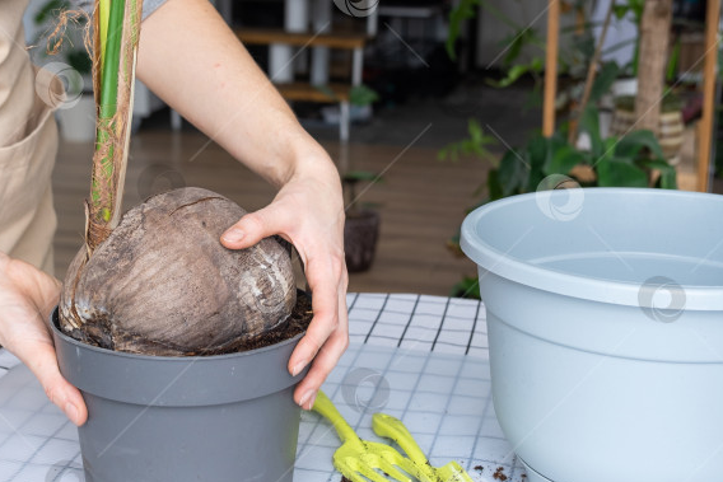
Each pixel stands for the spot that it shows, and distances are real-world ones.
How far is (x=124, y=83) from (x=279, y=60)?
16.1 ft

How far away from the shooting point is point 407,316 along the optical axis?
1.03 meters

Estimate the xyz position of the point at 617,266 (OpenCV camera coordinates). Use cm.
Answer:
(20, 2, 78)

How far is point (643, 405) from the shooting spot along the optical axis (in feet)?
1.96

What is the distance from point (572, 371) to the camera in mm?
612

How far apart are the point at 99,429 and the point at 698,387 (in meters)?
0.36

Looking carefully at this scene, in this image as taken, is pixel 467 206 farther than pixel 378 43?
No

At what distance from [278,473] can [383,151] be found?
4.04 meters

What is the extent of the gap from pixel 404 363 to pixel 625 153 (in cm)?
105

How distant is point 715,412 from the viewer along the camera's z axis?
591mm

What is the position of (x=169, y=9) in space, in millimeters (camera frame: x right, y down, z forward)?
(-166, -201, 858)

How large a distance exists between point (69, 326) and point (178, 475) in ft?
0.38

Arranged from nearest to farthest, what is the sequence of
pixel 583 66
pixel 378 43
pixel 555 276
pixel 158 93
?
pixel 555 276
pixel 158 93
pixel 583 66
pixel 378 43

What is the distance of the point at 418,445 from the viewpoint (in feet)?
2.45

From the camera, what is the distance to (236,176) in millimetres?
4119

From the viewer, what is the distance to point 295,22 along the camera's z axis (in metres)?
5.39

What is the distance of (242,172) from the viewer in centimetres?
420

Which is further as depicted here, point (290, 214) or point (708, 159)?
point (708, 159)

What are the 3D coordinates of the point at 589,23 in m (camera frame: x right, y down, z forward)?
(0.56, -0.53, 2.43)

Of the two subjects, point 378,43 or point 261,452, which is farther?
point 378,43

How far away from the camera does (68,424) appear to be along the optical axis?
0.79m

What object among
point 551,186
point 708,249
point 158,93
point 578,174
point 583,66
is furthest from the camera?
point 583,66

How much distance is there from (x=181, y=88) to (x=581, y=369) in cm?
43
